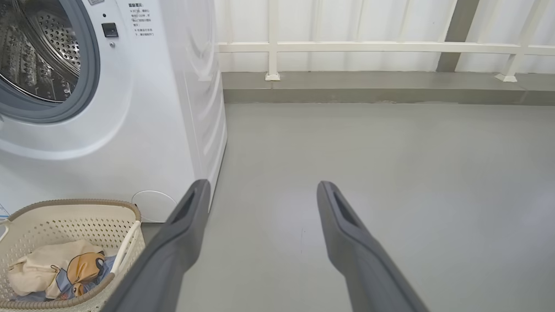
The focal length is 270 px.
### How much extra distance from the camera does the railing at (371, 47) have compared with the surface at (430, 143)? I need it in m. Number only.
0.219

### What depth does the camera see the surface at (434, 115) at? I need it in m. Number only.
1.149

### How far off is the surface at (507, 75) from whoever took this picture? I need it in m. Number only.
1.188

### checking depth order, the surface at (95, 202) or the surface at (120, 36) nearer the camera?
surface at (120, 36)

